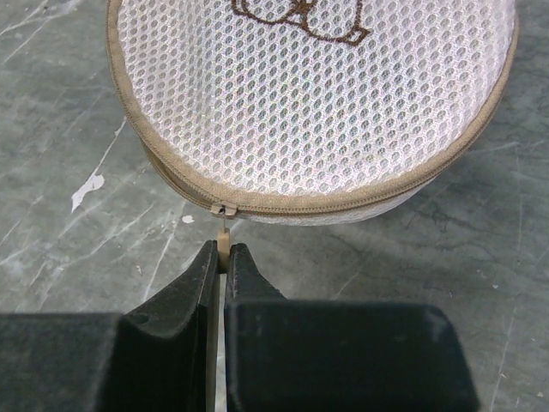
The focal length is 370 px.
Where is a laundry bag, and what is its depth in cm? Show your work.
Position in the image: (307, 103)
Endpoints: (126, 112), (493, 112)
Apparent span = 493 - 126 = 367 px
Real span ≈ 13.0 cm
Depth = focal length * real span / apparent span = 370 * 13.0 / 367 = 13.1 cm
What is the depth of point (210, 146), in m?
0.138
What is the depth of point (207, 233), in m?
0.248
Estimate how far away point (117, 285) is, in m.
0.249
